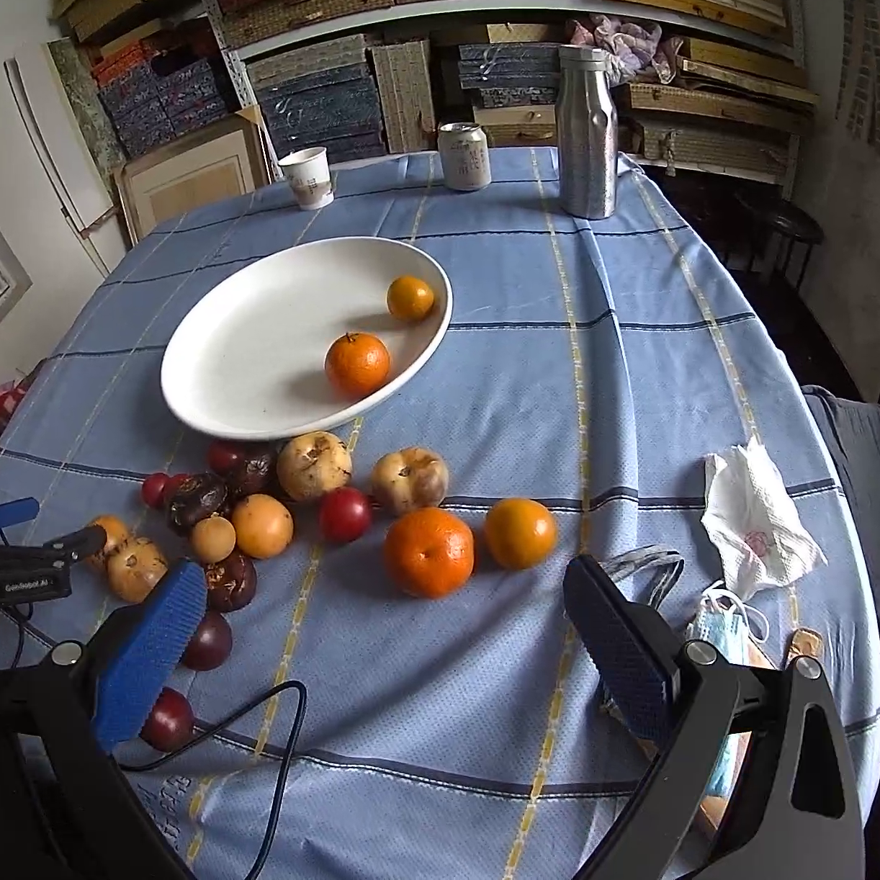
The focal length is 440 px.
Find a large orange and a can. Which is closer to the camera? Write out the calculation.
Large orange: pixel (429, 553), depth ≈ 20.8 cm
Can: pixel (465, 157), depth ≈ 48.3 cm
Depths: 20.8 < 48.3
Answer: large orange
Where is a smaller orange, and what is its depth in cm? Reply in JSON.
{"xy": [521, 533], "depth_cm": 21.0}
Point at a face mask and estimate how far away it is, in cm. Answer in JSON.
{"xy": [722, 629], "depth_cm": 14.8}
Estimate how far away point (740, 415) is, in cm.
24.3
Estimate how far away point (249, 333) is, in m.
0.40
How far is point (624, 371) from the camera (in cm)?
27.9
